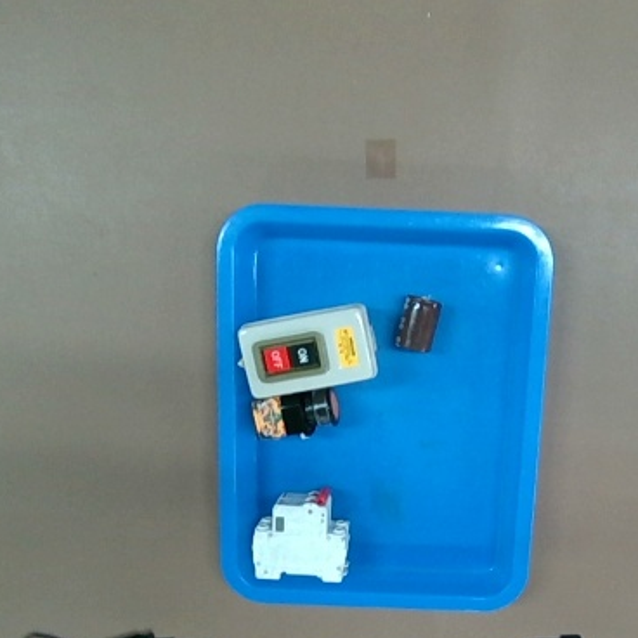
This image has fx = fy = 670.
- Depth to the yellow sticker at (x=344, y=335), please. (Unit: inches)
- The camera is 20.2 in from the yellow sticker at (x=344, y=335).
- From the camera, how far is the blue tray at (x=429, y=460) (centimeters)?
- 58.7 cm or so.
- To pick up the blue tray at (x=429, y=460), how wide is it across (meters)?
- Somewhere near 0.262 m.
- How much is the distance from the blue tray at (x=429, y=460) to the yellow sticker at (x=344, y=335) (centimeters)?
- approx 14.1 cm
